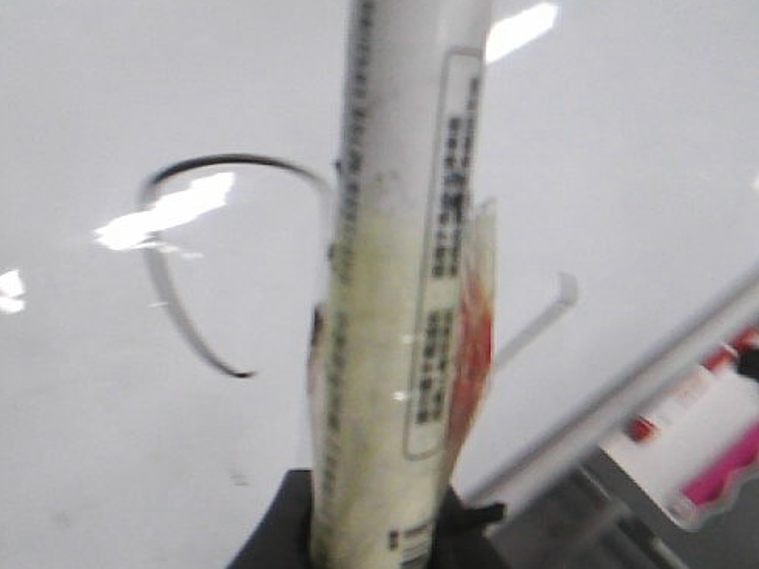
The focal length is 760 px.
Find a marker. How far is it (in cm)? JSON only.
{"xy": [404, 278], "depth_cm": 7.3}
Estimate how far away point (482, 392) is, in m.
0.115
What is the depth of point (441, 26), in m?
0.069
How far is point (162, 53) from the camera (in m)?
0.237
